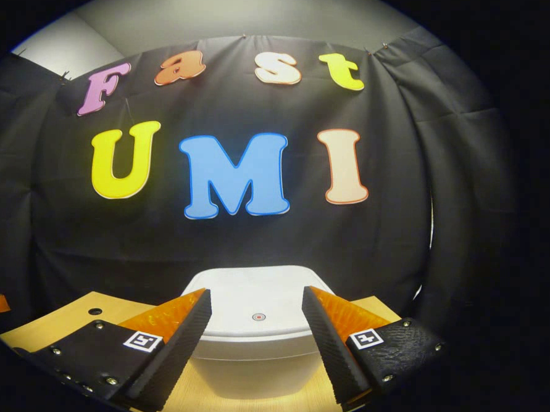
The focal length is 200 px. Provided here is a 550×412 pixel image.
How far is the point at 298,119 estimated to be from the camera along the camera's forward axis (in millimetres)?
647

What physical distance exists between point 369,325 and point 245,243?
548 millimetres

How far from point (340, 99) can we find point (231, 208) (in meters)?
0.66

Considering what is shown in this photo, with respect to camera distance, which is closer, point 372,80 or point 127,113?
point 127,113

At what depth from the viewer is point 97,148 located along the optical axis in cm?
51.4

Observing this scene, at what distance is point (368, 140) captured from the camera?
67.7 cm

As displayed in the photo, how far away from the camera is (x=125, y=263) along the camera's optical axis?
0.54 m

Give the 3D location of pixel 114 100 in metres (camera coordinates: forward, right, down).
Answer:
(0.522, -0.688, -0.542)

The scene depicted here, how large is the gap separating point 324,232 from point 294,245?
0.370 feet

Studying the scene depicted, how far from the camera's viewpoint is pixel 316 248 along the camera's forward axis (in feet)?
2.11

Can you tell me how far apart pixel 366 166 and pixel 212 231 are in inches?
23.87

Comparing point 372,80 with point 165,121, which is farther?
point 372,80

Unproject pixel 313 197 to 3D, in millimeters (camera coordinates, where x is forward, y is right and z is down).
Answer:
(648, 128, -34)

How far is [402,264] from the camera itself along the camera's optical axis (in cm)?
64.8

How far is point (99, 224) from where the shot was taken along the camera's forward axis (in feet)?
1.71

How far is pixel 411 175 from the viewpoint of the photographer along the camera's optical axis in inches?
26.01

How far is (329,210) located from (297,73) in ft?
2.15

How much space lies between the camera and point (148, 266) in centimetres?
55.2

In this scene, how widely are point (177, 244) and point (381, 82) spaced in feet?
3.90

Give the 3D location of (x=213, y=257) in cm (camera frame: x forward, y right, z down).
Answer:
(59.0, -19.5, 18.7)
